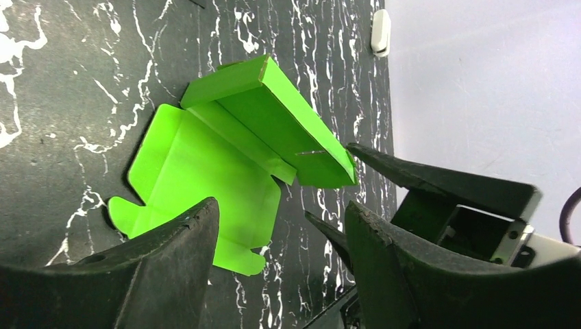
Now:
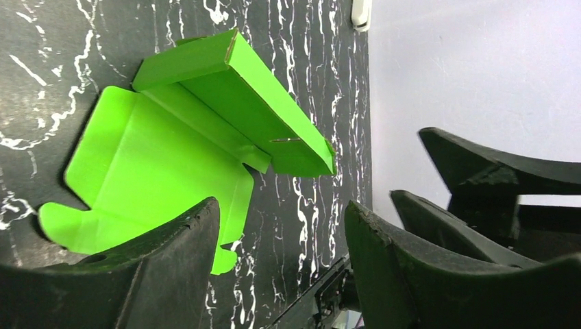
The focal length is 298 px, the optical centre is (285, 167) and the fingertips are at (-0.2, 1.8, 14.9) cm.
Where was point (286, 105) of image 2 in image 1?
[311, 119]
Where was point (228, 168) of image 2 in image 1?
[258, 178]
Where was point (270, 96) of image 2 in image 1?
[297, 110]
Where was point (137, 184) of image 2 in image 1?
[181, 187]
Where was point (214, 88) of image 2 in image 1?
[246, 106]
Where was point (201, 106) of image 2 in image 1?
[235, 122]
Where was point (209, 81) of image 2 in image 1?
[243, 99]
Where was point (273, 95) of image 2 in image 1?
[299, 109]
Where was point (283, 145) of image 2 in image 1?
[307, 158]
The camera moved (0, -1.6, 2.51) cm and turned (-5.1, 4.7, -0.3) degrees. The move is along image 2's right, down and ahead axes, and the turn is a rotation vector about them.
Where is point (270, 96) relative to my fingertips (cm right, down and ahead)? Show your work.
In image 1: (297, 110)
Lens distortion: small
With the camera's turn undone = (297, 110) rotated by (5.1, -4.7, 0.3) degrees = (273, 82)
Parallax in y = 82 − 96 = -14 px
Pixels from centre = 82 − 167 = -85 px
Depth = (focal length × move down − pixels from centre × move ahead) / parallax = (298 × (-1.6) − (-85) × 2.51) / (-14) = (-476.8 − (-213.35)) / (-14) = -263.45 / (-14) = 18.8 cm
Right of the camera = (x − centre x) × depth / focal length = (270 − 285) × 18.8 / 298 = -0.9 cm
Down from the camera = (y − centre y) × depth / focal length = (96 − 167) × 18.8 / 298 = -4.5 cm
From the fingertips = (right, down, depth) − fingertips = (-0.9, -4.5, 18.8) − (-0.2, 1.8, 14.9) = (-0.7, -6.3, 3.9) cm
Between the fingers? no
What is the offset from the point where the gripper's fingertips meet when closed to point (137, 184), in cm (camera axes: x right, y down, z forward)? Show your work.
In image 1: (181, 187)
Lens distortion: small
With the camera's turn undone = (181, 187) rotated by (5.1, -4.7, 0.3) degrees = (153, 160)
Parallax in y = 160 − 184 = -24 px
Pixels from centre = 160 − 167 = -7 px
Depth = (focal length × move down − pixels from centre × move ahead) / parallax = (298 × (-1.6) − (-7) × 2.51) / (-24) = (-476.8 − (-17.57)) / (-24) = -459.23 / (-24) = 19.1 cm
Right of the camera = (x − centre x) × depth / focal length = (137 − 285) × 19.1 / 298 = -9.5 cm
Down from the camera = (y − centre y) × depth / focal length = (184 − 167) × 19.1 / 298 = 1.1 cm
From the fingertips = (right, down, depth) − fingertips = (-9.5, 1.1, 19.1) − (-0.2, 1.8, 14.9) = (-9.3, -0.7, 4.2) cm
Between the fingers? no
